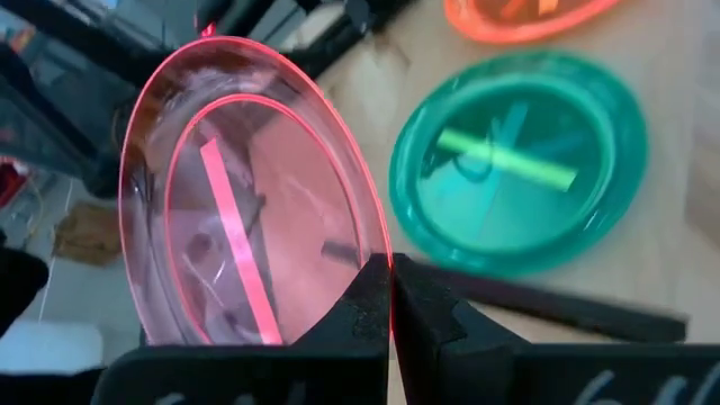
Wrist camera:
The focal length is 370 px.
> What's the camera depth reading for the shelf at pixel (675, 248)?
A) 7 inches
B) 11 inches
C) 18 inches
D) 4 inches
A
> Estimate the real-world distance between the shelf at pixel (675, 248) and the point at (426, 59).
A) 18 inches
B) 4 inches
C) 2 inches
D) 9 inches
D
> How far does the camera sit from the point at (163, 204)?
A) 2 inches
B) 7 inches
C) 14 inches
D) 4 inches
B
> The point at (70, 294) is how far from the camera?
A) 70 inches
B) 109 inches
B
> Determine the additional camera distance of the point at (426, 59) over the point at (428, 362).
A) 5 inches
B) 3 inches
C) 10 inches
C
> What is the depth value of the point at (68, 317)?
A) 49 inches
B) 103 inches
B
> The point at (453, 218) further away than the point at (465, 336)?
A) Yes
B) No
A
